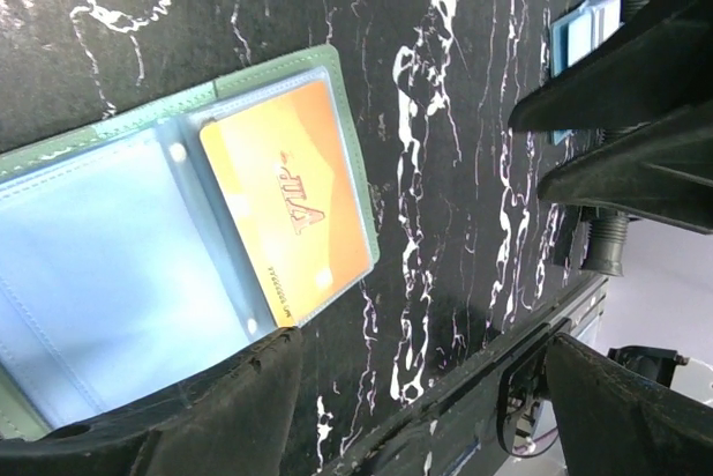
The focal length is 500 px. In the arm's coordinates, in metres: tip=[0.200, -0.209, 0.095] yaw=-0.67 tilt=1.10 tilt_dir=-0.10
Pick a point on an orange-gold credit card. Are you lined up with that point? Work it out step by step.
Orange-gold credit card: pixel (290, 214)
Where the gripper would land if lowered straight down: (249, 290)
Gap right in the image ≈ 0.020 m
Gap up in the image ≈ 0.025 m
Image right, in the arm's axes = (cos(yaw), sin(yaw)) = (cos(-0.67), sin(-0.67)) = (0.784, -0.621)
Image up, in the arm's axes = (-sin(yaw), cos(yaw)) = (0.621, 0.784)
Move = gap right × image right + gap up × image up = 0.020 × (0.784, -0.621) + 0.025 × (0.621, 0.784) = (0.031, 0.007) m
Goal = tip + move = (0.200, -0.209) + (0.031, 0.007) = (0.231, -0.202) m
Length of the move = √(0.031² + 0.007²) = 0.032 m
Lined up (within 0.02 m)? 0.032 ≥ 0.02, so no
